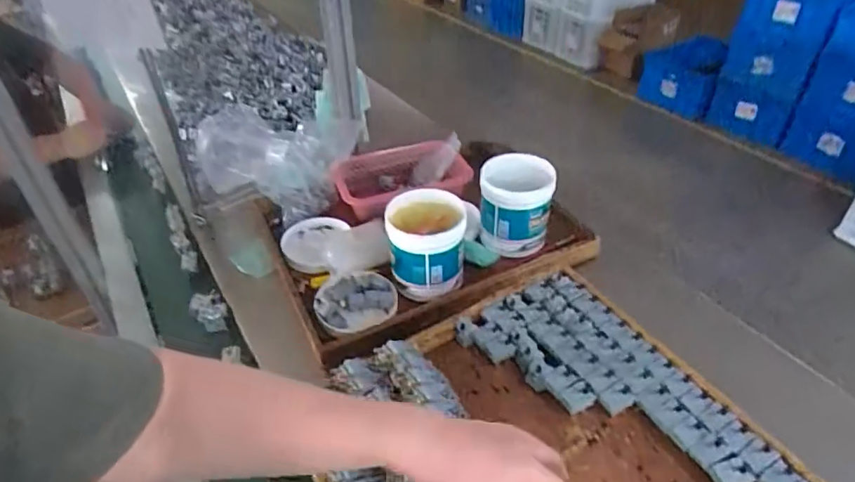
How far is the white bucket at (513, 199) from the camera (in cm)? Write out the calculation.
Opposite edges: (517, 152), (517, 257)
Real size ≈ 17.3 cm
Apparent size = 257 − 152 = 105 px
Focal length ≈ 540 px
Distance from the camera = focal length × real size / apparent size = 540 × 17.3 / 105 = 89.0 cm
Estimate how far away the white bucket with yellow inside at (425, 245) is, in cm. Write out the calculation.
Opposite edges: (425, 188), (425, 301)
Real size ≈ 17.3 cm
Apparent size = 301 − 188 = 113 px
Distance from the camera = focal length × real size / apparent size = 540 × 17.3 / 113 = 82.7 cm
